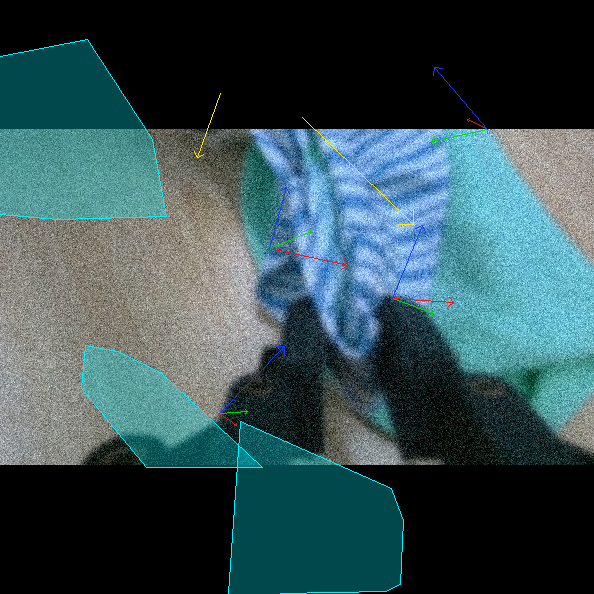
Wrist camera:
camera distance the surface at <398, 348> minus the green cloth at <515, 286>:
-5.4 cm
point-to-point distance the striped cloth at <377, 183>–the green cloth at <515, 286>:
6.4 cm
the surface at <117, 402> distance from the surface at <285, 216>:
8.6 cm
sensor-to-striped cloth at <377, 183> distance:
13.0 cm
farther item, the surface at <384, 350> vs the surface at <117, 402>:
the surface at <117, 402>
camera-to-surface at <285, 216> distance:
14.1 cm
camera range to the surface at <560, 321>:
12.9 cm
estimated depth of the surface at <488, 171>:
14.6 cm
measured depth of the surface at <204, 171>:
16.7 cm
